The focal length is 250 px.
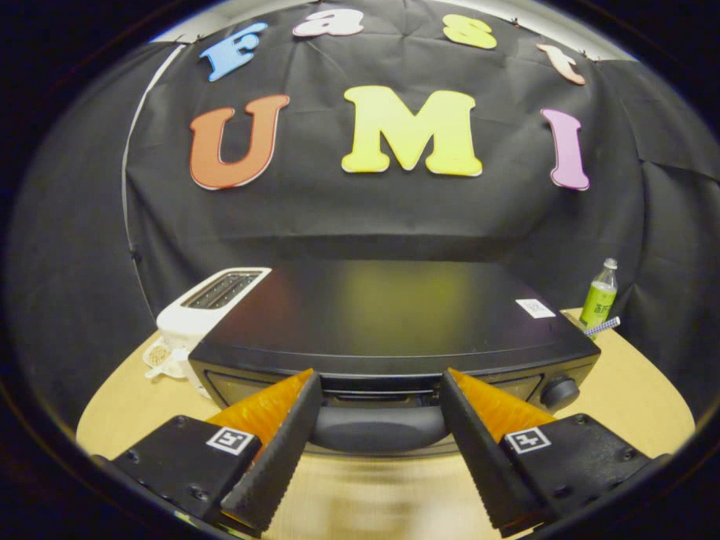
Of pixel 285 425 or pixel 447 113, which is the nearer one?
pixel 285 425

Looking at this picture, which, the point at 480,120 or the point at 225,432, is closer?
the point at 225,432

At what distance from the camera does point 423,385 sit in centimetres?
13.6

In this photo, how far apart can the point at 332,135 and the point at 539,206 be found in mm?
621

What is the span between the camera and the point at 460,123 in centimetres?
53.1

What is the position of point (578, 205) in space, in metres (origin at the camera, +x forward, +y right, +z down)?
(0.554, 0.690, -0.253)

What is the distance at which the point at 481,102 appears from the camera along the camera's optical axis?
50.6 cm

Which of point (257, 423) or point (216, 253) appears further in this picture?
point (216, 253)

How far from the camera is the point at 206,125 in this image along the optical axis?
52.4 cm

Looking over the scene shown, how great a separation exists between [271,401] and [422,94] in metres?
0.777

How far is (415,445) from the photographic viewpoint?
0.109 meters

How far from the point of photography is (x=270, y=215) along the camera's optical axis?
625mm

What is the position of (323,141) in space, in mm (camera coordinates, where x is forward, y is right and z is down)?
(571, -104, -381)

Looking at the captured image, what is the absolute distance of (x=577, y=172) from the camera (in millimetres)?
505

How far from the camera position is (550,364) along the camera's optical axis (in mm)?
128

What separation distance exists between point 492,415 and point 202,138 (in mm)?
878

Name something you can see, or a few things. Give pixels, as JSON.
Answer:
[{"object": "white slot toaster", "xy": [208, 306]}, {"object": "small white label", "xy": [535, 308]}, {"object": "round black knob", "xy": [559, 393]}, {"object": "green-labelled plastic bottle", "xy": [599, 297]}]

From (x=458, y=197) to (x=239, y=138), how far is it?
24.81 inches
